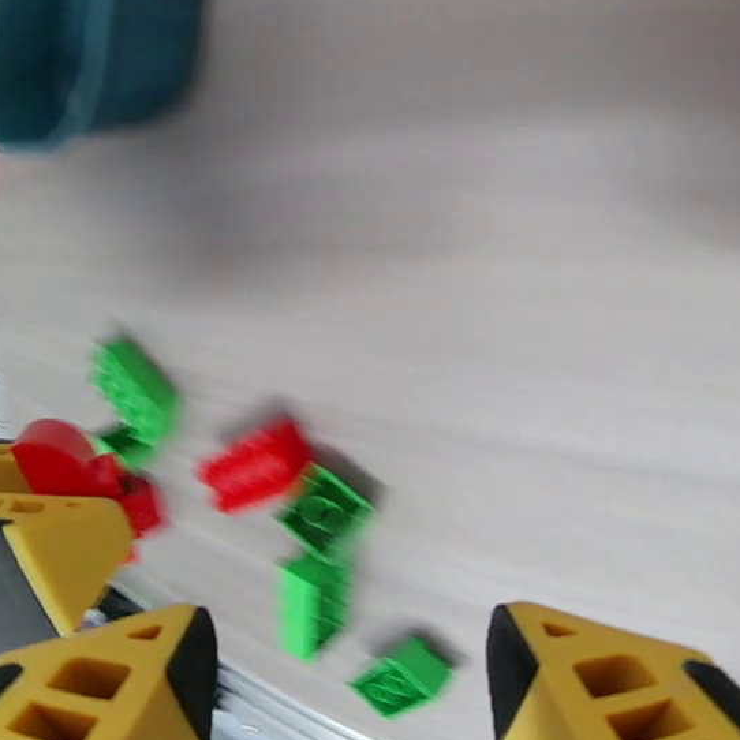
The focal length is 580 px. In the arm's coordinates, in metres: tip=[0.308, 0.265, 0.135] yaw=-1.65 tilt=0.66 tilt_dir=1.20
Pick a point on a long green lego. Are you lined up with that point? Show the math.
Long green lego: at (404, 681)
Spot straight below the gripper: (586, 407)
Gap right in the image ~ -0.055 m
Gap up in the image ~ -0.153 m
Image right, in the arm's axes = (cos(yaw), sin(yaw)) = (cos(-1.65), sin(-1.65)) = (-0.079, -0.997)
Image up, in the arm's axes = (-sin(yaw), cos(yaw)) = (0.997, -0.079)
Move = gap right * image right + gap up * image up = -0.055 * (-0.079, -0.997) + (-0.153) * (0.997, -0.079) = (-0.148, 0.067) m
Goal = tip + move = (0.308, 0.265) + (-0.148, 0.067) = (0.160, 0.332) m
Length of the move = sqrt((-0.148)**2 + 0.067**2) = 0.162 m
Lined up (within 0.02 m)? 0.162 >= 0.02, so no
